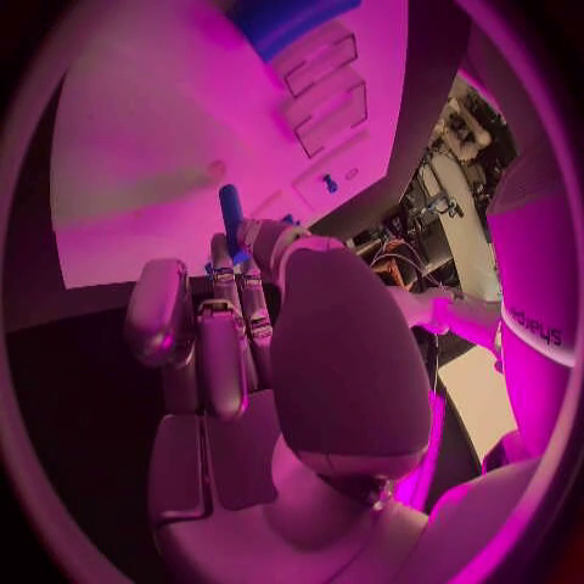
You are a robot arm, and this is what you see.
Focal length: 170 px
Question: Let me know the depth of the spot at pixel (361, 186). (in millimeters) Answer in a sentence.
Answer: From where the picture was taken, the spot at pixel (361, 186) is about 280 mm away.

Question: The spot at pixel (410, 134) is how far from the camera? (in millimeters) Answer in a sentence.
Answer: The depth of the spot at pixel (410, 134) is 175 mm.

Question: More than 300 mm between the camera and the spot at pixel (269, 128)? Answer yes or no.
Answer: No

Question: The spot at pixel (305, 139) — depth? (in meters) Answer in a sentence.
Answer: Along the camera's viewing axis, the spot at pixel (305, 139) is 0.117 m out.

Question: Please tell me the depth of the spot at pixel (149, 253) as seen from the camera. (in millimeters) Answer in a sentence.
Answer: The spot at pixel (149, 253) is at a depth of 152 mm.

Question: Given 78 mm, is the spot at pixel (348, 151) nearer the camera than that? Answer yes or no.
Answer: No

